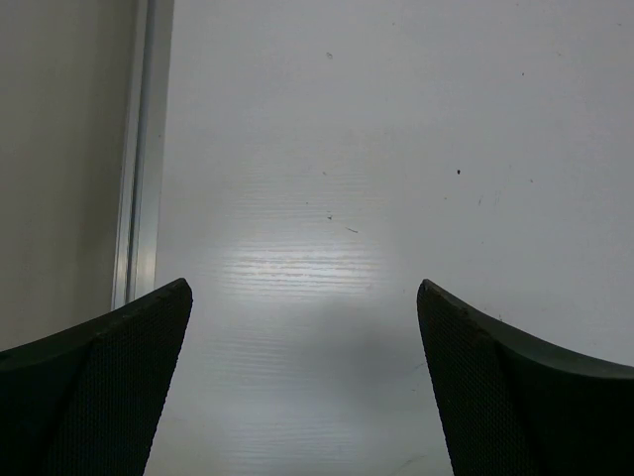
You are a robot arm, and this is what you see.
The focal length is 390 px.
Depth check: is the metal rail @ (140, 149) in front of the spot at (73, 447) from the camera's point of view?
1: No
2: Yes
1
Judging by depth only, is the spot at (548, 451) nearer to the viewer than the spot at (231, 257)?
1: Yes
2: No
1
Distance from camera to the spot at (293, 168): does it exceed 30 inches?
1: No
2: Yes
1
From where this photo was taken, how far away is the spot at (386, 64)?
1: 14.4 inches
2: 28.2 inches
1
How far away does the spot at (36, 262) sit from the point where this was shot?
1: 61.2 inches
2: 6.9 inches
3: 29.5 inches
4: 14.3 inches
4
